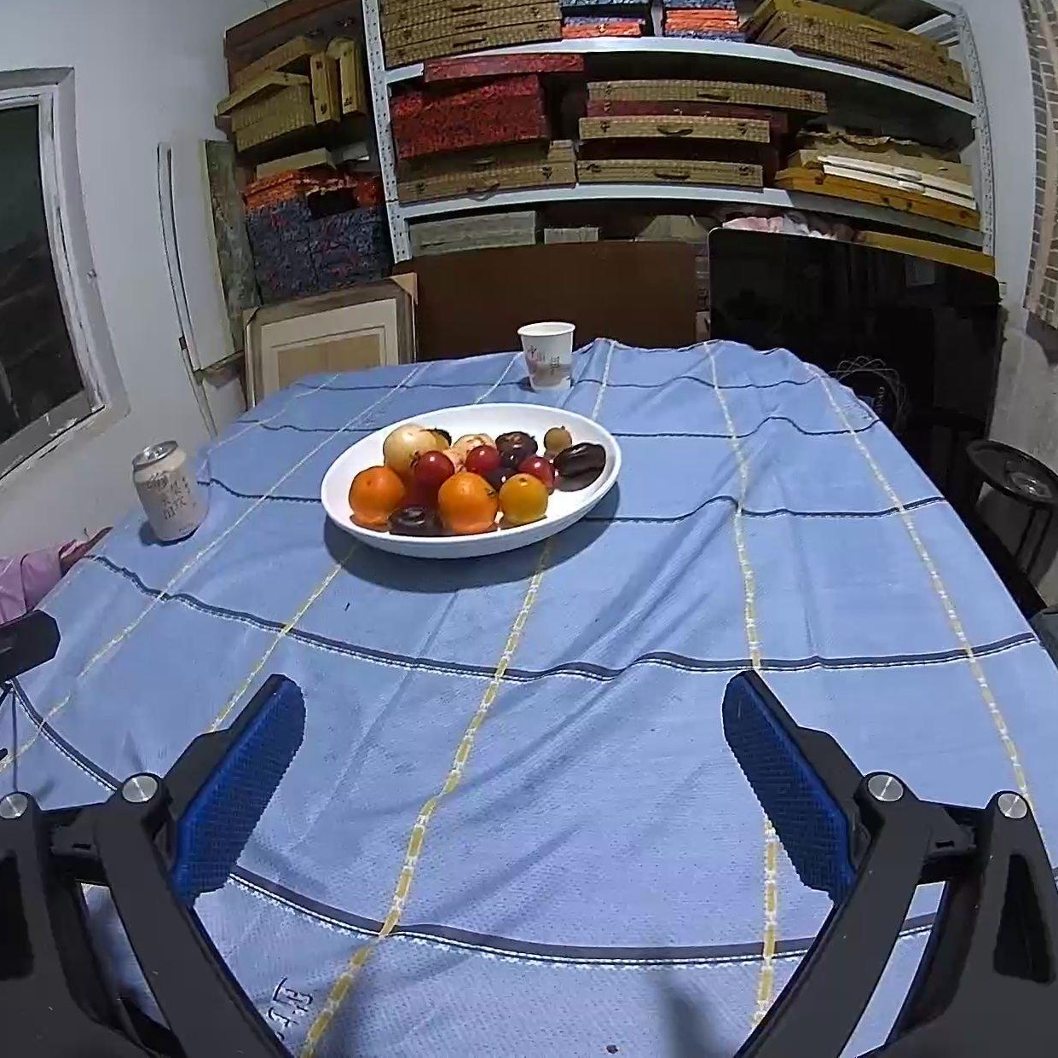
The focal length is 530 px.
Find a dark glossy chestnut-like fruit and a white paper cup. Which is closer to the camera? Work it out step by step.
Dark glossy chestnut-like fruit: at (581, 463), depth ≈ 43.2 cm
White paper cup: at (547, 343), depth ≈ 63.3 cm
Comparison: 43.2 < 63.3
Closer to the camera: dark glossy chestnut-like fruit
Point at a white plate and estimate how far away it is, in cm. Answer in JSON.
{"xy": [476, 417], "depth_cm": 54.5}
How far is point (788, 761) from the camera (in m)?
0.075
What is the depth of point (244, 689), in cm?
29.3
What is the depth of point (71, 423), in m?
1.074
